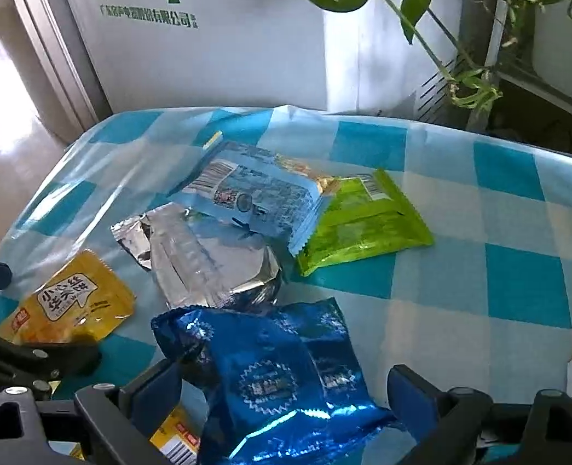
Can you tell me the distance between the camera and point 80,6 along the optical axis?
495 mm

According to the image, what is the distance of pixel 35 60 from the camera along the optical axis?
60.7 cm

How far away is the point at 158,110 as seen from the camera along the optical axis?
362 millimetres

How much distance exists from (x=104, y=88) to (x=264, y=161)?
0.568 m

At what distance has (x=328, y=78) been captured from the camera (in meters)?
0.301

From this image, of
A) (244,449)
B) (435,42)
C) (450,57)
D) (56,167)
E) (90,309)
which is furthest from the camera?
(450,57)

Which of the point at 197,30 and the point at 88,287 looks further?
the point at 197,30

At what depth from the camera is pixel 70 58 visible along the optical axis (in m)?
0.623

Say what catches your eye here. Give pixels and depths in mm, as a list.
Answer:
- dark blue foil snack packet (281, 379): 114 mm
- checked table (506, 235): 236 mm

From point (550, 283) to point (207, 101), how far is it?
0.379 metres

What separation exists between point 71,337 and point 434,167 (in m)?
0.262

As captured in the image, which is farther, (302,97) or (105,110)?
(105,110)

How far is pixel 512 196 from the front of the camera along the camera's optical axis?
0.259 m

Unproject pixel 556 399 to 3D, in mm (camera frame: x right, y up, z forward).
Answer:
(61, -36, 71)

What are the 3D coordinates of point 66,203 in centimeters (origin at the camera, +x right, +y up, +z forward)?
(-16.8, 2.5, 28.1)

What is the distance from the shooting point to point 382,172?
0.266 meters

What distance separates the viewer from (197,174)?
0.217 metres

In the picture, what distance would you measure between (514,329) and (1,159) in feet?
3.717
